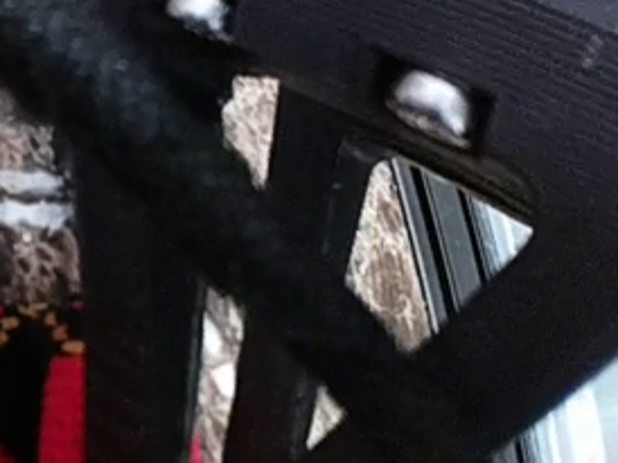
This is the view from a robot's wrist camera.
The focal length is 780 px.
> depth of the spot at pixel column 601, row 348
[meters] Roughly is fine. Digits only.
0.05
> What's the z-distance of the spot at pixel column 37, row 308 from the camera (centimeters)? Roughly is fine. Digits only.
10
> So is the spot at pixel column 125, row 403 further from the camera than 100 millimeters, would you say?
nope
